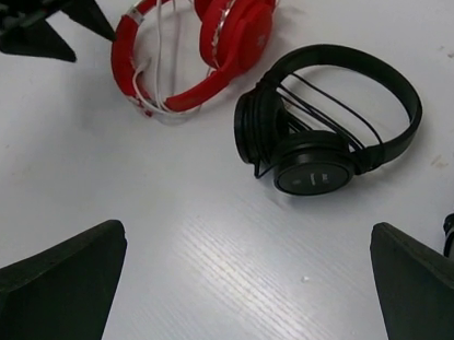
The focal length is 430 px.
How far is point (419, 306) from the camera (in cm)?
10.4
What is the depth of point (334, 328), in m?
0.336
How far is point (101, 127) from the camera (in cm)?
48.1
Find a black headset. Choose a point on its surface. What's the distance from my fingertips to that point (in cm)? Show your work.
Where the fingertips would meet: at (245, 231), depth ~ 14.9 cm
Black headset: at (314, 162), depth ~ 34.8 cm
Ahead = object depth - fingertip depth = 34.8 - 14.9 = 19.9 cm
Right of the fingertips ~ 4.8 cm
Down from the fingertips ~ -3.0 cm
Distance = sqrt(ahead**2 + right**2 + down**2) = sqrt(19.9**2 + 4.8**2 + (-3.0)**2) = 20.7 cm
